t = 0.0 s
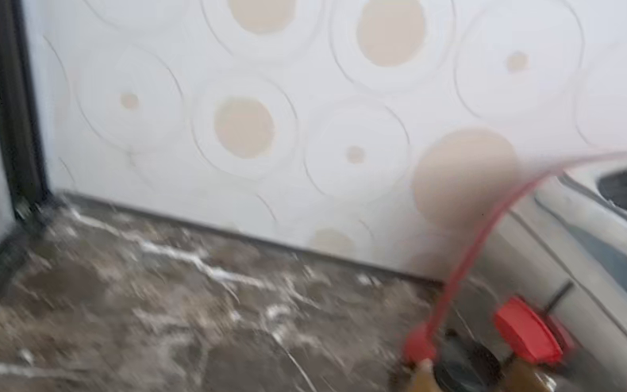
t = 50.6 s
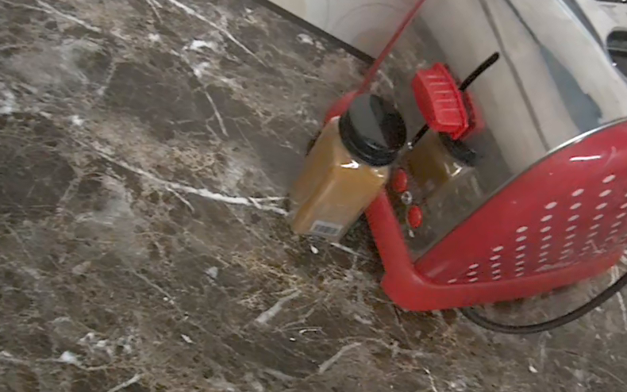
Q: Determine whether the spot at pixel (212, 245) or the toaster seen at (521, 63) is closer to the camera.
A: The toaster seen at (521, 63) is nearer.
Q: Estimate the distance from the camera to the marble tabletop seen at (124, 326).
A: The depth is 31.7 centimetres.
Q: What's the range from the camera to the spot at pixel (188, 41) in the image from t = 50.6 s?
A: That's 46.8 centimetres.
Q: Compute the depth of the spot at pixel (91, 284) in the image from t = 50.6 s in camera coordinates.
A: Approximately 32.4 centimetres.
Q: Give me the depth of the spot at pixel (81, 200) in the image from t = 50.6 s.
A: The camera is 35.1 centimetres from the spot at pixel (81, 200) in the image from t = 50.6 s.
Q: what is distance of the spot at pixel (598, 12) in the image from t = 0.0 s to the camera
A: About 46.4 centimetres from the camera.
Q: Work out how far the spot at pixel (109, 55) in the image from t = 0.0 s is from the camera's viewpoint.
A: The camera is 50.6 centimetres from the spot at pixel (109, 55) in the image from t = 0.0 s.
